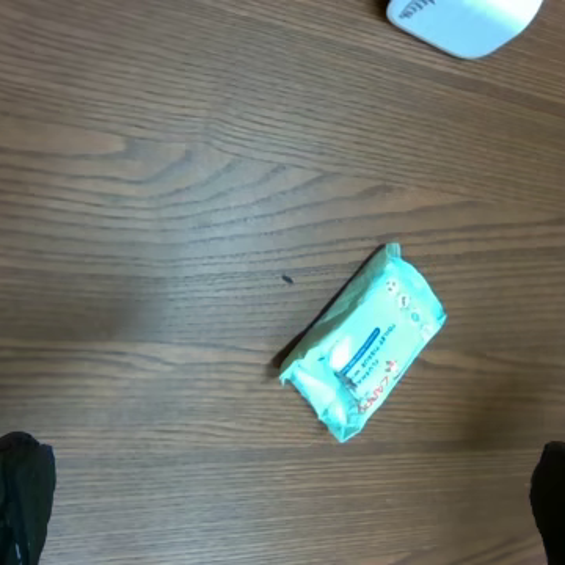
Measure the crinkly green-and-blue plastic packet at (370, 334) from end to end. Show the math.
Actual size ≈ 12.1 cm
Opposite edges: (313, 407), (420, 273)
Size in the image = √((420 - 313)² + (407 - 273)²) = 171 px
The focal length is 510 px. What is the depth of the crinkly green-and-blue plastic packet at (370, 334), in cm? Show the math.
Depth = focal length × actual size / size in the image = 510 × 12.1 / 171 = 36.1 cm
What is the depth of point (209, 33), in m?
0.315
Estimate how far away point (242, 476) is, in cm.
34.6
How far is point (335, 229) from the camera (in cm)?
35.8
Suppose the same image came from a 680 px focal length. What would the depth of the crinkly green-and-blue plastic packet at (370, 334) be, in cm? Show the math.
Depth = focal length × actual size / size in the image = 680 × 12.1 / 171 = 48.1 cm
